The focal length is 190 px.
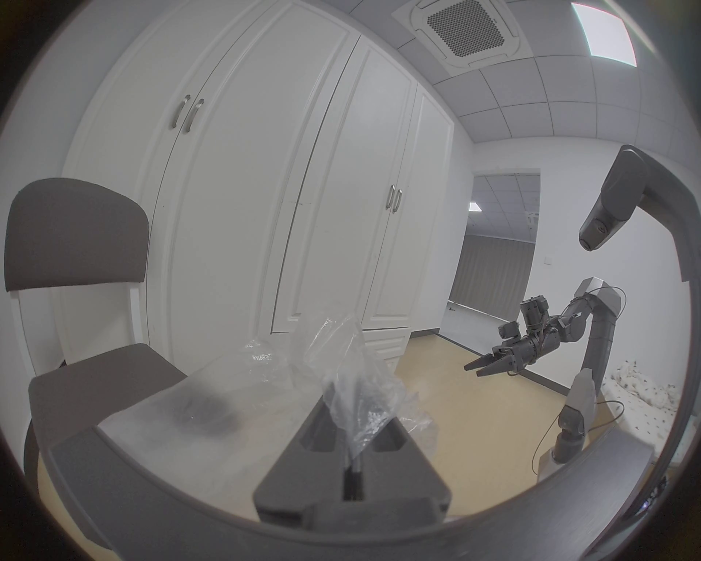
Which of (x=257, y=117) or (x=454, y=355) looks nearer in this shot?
(x=257, y=117)

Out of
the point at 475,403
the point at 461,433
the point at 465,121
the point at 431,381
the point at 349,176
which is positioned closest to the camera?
the point at 349,176

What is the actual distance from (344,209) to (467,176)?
2.473 m

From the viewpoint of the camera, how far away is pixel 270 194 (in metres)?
0.504

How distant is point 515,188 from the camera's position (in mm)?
2567

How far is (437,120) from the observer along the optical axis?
32.13 inches

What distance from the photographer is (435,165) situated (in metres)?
0.880

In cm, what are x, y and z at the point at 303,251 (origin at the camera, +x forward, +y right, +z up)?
(61.0, -15.6, 9.8)

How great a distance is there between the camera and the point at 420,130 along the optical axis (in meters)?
0.765

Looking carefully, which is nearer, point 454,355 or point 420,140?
point 420,140

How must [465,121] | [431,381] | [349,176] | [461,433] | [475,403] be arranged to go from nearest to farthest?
1. [349,176]
2. [461,433]
3. [475,403]
4. [431,381]
5. [465,121]

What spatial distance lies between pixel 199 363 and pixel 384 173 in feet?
3.219

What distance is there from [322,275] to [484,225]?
5652 mm

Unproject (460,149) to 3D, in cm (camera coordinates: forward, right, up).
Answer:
(191.4, 140.9, 170.1)

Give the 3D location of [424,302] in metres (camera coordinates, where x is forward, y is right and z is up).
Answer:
(2.119, 0.865, -0.249)

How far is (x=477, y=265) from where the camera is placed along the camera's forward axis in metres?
4.551

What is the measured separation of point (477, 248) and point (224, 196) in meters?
5.764

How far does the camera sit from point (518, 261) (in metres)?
4.428

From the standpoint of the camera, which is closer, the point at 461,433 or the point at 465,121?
the point at 461,433

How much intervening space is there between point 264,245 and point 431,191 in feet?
2.853

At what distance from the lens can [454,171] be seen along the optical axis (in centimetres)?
192.4

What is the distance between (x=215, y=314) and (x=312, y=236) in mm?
396

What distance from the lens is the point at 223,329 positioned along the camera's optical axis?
20.25 inches
